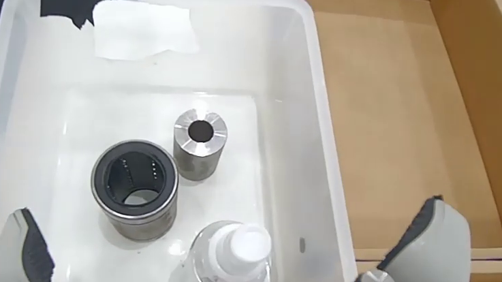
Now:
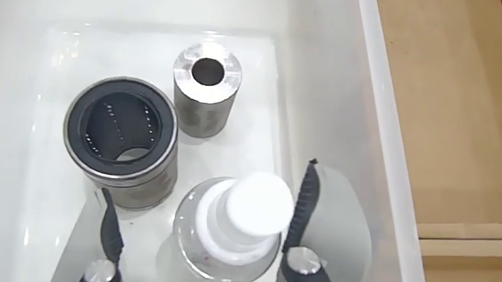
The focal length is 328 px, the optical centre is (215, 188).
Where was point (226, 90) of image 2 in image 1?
[215, 146]
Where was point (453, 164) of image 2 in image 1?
[407, 197]
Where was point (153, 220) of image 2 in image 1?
[157, 249]
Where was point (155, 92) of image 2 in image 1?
[160, 150]
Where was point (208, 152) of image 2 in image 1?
[201, 192]
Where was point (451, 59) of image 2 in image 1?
[404, 109]
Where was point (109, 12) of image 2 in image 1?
[119, 78]
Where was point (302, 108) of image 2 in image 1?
[277, 155]
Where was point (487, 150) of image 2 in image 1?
[436, 184]
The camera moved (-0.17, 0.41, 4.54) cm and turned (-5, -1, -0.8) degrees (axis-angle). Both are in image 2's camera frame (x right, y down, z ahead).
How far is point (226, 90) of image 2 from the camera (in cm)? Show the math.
Same point in image 1: (215, 146)
Lens distortion: small
Corrected for the turn = (215, 146) rotated by (5, 1, 0.8) degrees = (222, 117)
Parallax in y = 117 − 90 = 27 px
Pixels from centre = 117 − 188 = -71 px
Depth = (focal length × move down − pixels from centre × move ahead) / parallax = (328 × 0.41 − (-71) × 4.54) / 27 = (134.48 − (-322.34)) / 27 = 456.82 / 27 = 16.9 cm
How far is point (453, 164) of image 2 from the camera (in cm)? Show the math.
Same point in image 1: (407, 197)
Lens distortion: too large to triangulate
Estimated depth ≈ 23.3 cm
